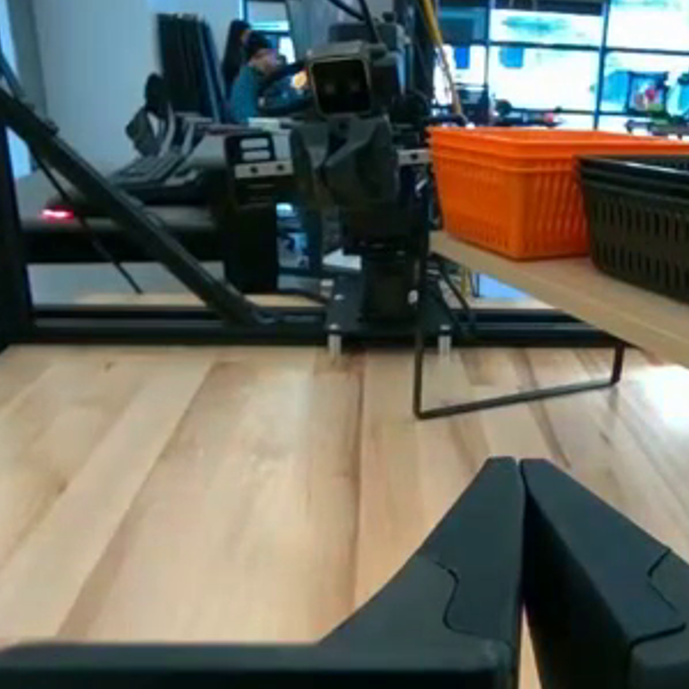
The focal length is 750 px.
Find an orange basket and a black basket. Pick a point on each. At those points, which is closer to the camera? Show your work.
Orange basket: at (503, 167), depth: about 43.8 cm
Black basket: at (657, 199), depth: about 36.9 cm
Comparison: 36.9 < 43.8
Closer to the camera: black basket
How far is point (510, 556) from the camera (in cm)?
7.2
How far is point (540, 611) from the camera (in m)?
0.09
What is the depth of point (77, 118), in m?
4.59
